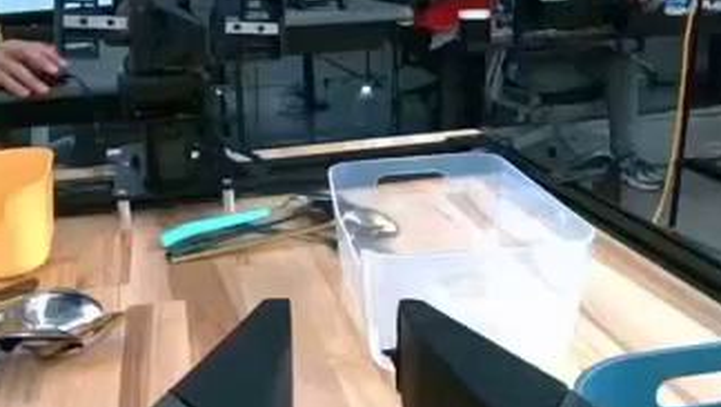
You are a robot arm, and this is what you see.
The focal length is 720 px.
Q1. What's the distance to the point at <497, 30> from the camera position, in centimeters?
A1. Approx. 248 centimeters

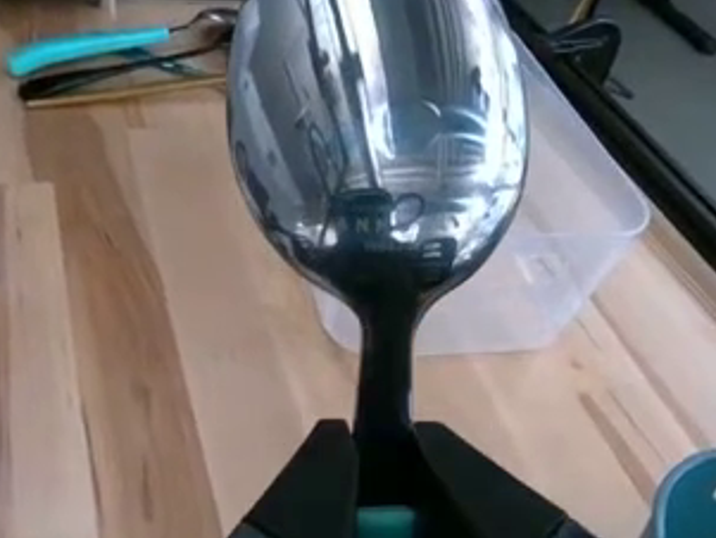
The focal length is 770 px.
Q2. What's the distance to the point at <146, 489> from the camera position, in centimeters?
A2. Approx. 28 centimeters

